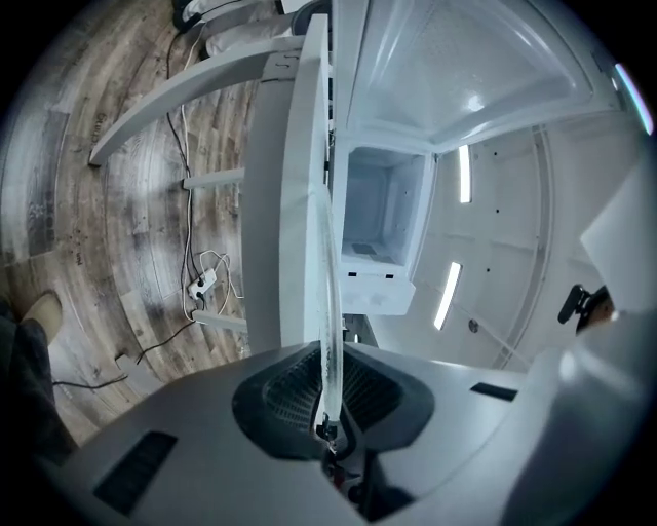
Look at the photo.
So how far is pixel [473, 243] from pixel [234, 279] in feet? Answer in JSON.
=> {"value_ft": 13.1}
How much larger is the depth of pixel [463, 172] than that of pixel [234, 279] in feet? Answer in JSON.
=> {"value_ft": 2.5}
For my depth test, please say which of pixel [454, 350] and pixel [392, 339] is the farther object. Answer in JSON.
=> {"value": "pixel [392, 339]"}
Tell me if pixel [238, 277] is nearer to the camera than 2 feet. Answer in JSON.
=> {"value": false}
Can you tell how far pixel [218, 260] is from the camera in feet? Answer in JSON.
=> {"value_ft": 3.1}
